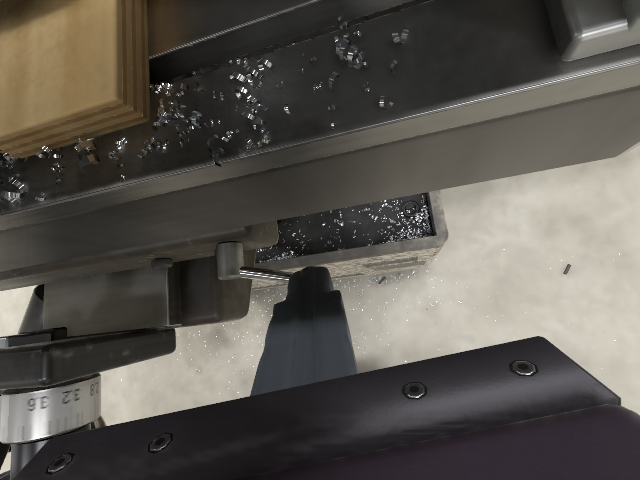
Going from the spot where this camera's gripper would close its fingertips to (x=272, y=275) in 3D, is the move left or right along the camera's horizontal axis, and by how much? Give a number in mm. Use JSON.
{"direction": "left", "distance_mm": 24}

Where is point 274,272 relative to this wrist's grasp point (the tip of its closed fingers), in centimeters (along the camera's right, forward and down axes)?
(-2.3, 1.1, -0.8)

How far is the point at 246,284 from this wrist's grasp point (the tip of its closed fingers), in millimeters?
150

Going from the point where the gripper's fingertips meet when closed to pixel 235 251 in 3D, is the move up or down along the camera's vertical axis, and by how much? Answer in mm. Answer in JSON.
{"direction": "up", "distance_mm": 20}

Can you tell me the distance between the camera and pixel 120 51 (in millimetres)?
105

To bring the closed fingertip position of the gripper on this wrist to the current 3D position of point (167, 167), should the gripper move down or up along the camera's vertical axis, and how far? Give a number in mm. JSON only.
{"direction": "up", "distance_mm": 51}

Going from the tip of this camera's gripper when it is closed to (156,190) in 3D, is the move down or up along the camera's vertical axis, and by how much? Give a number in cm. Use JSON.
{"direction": "up", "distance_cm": 4.5}

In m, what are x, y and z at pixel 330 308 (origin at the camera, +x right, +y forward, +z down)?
(0.004, 0.128, 0.026)

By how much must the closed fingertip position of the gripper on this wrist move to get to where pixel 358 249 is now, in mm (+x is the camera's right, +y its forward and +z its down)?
(60, 304, -13)

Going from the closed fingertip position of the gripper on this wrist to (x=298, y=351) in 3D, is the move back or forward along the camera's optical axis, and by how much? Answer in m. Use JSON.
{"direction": "back", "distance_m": 0.078}

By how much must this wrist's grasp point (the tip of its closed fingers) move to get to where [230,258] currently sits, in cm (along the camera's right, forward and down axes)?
(-4.9, 1.4, -1.6)

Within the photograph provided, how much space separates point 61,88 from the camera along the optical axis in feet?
0.35

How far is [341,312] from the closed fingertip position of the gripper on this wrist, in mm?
62

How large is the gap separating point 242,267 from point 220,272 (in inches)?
0.51

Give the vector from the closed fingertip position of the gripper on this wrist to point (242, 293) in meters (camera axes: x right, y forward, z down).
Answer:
(-0.068, 0.123, 0.022)

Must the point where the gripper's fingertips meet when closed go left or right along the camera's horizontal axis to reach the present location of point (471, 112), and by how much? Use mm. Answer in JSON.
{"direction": "right", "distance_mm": 45}

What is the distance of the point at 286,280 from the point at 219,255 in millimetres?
44

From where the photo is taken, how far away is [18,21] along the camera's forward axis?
0.386ft

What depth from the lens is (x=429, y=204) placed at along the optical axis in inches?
19.12
